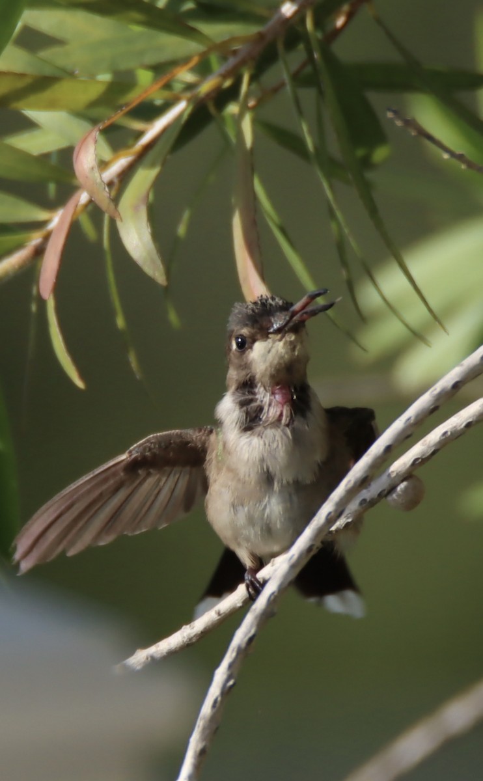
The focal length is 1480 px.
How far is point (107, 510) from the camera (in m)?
0.422
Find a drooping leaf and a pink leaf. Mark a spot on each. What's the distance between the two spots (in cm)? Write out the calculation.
Drooping leaf: at (330, 192), depth ≈ 32.4 cm
Pink leaf: at (57, 246), depth ≈ 32.1 cm
Offset in the image plane ≈ 6.0 cm
Depth offset = 32.4 - 32.1 = 0.3 cm
Distance = √(offset in the image plane² + depth offset²) = √(6.0² + 0.3²) = 6.0 cm
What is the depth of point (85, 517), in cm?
41.2
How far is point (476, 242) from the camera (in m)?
0.405
